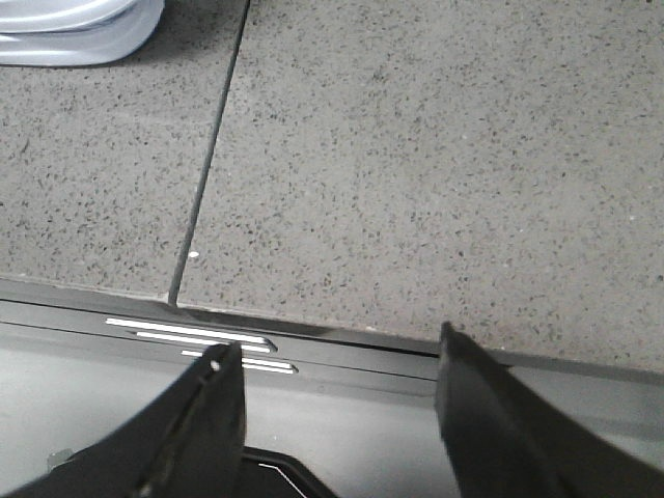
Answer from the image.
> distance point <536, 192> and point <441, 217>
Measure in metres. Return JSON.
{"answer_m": 0.051}
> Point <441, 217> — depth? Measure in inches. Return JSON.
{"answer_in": 10.2}
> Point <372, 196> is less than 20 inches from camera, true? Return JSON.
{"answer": true}
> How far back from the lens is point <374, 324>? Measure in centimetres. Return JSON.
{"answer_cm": 24.2}
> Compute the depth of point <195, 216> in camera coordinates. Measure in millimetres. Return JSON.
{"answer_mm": 265}
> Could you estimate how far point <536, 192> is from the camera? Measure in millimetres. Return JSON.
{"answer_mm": 263}
